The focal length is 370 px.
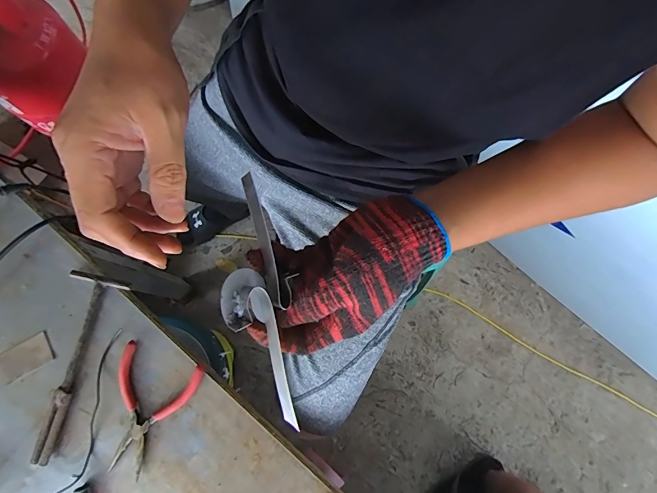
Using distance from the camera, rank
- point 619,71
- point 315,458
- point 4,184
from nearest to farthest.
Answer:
point 619,71 < point 4,184 < point 315,458

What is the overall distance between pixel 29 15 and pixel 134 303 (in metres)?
1.044

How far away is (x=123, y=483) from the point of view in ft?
1.438

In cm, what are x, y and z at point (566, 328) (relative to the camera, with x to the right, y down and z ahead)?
(79.7, 27.3, 124.5)

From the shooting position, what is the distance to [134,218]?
26.4 cm

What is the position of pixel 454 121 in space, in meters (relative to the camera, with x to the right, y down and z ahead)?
(0.105, -0.104, 0.308)

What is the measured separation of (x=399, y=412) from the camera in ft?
3.830

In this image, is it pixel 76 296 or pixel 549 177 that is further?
pixel 76 296

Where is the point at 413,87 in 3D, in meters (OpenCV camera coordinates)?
(0.069, -0.127, 0.298)

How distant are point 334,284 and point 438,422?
111.0 centimetres

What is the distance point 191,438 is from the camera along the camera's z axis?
453 mm

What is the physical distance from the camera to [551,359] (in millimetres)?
1236

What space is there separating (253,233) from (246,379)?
478 mm

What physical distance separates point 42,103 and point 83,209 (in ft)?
3.700

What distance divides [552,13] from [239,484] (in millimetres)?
527

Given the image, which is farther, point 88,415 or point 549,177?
point 88,415

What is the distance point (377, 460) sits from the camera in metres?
1.150

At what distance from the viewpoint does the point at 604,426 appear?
3.906ft

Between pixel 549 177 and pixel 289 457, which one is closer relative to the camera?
pixel 549 177

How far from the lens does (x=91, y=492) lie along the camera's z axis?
0.438m

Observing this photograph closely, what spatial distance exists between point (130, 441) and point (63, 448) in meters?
0.081

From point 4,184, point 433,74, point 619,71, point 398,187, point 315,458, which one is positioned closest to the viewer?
point 619,71

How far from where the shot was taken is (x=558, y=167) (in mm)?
295
